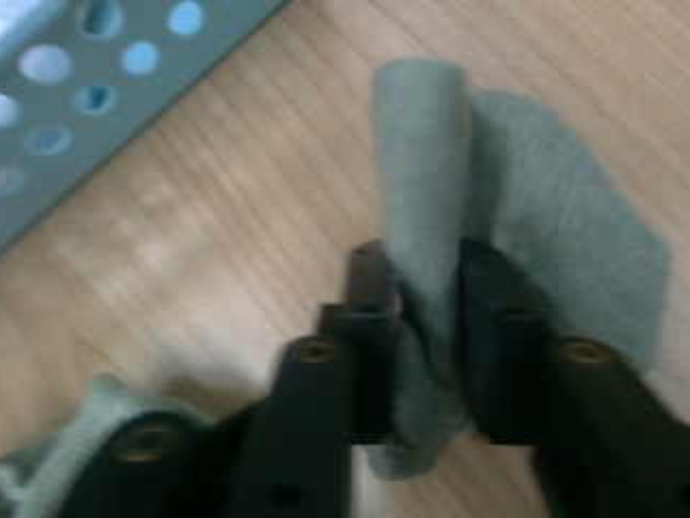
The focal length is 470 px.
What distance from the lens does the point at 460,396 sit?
90 mm

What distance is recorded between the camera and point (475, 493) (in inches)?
4.37

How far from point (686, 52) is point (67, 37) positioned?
15.2 cm

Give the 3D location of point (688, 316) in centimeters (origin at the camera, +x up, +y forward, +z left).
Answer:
(-1.4, 11.0, -8.5)

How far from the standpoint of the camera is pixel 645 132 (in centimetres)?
11.9

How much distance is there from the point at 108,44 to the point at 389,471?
0.110 m

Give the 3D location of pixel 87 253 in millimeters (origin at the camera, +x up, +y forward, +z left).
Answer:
(2, 136, 72)

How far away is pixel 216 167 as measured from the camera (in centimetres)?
13.5

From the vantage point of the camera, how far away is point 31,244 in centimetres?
13.9

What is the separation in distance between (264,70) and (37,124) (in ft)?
0.193

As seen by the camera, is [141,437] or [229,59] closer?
[141,437]

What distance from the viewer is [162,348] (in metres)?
0.128

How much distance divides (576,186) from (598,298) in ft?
0.078

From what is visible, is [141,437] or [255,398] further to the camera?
[255,398]

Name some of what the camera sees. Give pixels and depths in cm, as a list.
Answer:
- grey-green sock [503, 216]: 9.8 cm

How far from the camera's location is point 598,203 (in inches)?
3.71

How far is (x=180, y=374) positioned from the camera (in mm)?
127

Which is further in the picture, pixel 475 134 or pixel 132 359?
pixel 132 359
